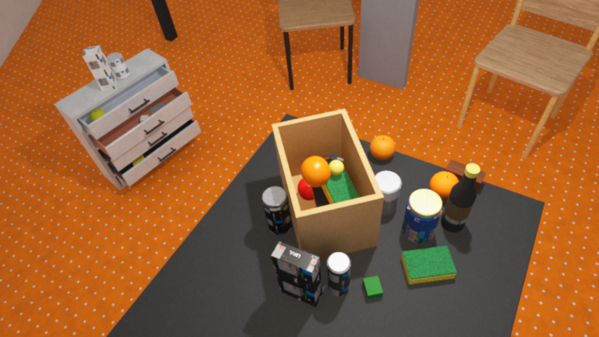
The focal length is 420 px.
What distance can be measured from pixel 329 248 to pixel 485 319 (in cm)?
39.0

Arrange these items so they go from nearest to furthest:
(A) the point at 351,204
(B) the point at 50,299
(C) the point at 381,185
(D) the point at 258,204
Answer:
1. (A) the point at 351,204
2. (C) the point at 381,185
3. (D) the point at 258,204
4. (B) the point at 50,299

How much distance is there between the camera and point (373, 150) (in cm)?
125.3

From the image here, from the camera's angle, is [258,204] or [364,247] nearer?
[364,247]

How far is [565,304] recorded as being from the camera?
5.776 feet

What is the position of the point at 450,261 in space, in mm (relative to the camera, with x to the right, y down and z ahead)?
(368, 226, 1028)

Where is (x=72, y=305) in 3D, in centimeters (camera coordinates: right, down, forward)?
(-103.6, 62.7, 192.3)

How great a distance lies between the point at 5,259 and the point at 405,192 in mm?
2028

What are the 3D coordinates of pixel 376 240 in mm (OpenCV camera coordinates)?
(198, 184, 1081)

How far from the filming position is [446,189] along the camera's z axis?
3.704ft

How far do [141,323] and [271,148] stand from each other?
62.5 cm

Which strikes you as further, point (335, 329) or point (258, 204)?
point (258, 204)

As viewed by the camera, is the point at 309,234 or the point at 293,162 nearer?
the point at 309,234

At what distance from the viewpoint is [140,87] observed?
218.4cm

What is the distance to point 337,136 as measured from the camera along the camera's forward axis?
1.181 m

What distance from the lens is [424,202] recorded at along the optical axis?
3.341ft

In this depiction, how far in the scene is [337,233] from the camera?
3.316ft

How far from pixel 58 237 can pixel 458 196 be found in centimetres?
201.2

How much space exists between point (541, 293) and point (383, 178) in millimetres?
1180

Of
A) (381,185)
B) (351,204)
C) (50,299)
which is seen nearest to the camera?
(351,204)

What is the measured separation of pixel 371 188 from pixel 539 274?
4.316ft

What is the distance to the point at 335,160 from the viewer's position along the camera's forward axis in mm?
1085

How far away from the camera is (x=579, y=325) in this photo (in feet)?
5.592
